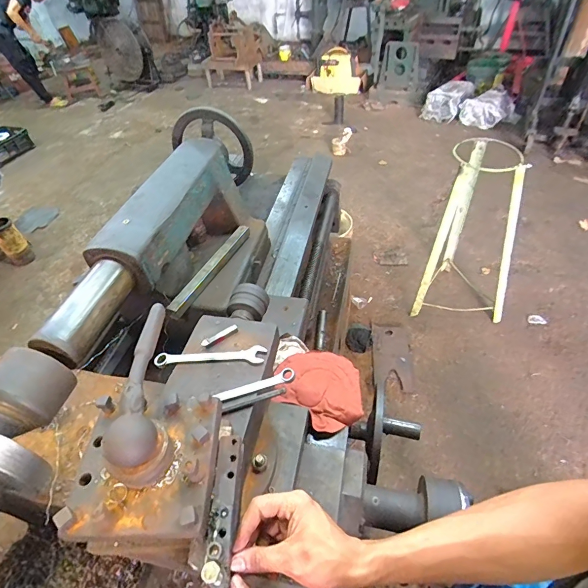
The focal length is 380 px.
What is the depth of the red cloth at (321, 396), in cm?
69.0
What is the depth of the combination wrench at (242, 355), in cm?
58.4
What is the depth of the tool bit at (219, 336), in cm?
60.4
